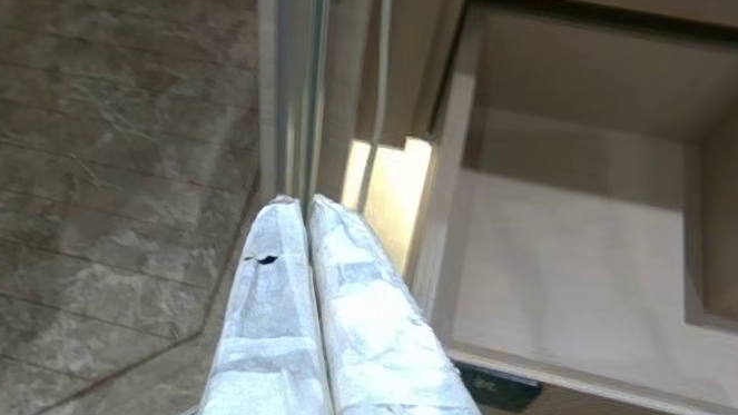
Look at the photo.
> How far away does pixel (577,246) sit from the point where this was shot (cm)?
73.4 centimeters.
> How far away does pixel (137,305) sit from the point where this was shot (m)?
0.880 meters.
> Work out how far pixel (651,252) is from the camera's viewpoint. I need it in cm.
74.0 centimeters.
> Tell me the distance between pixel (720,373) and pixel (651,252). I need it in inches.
4.9 inches.
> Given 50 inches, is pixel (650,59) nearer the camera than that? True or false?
True.
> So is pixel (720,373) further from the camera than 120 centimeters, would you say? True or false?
False.
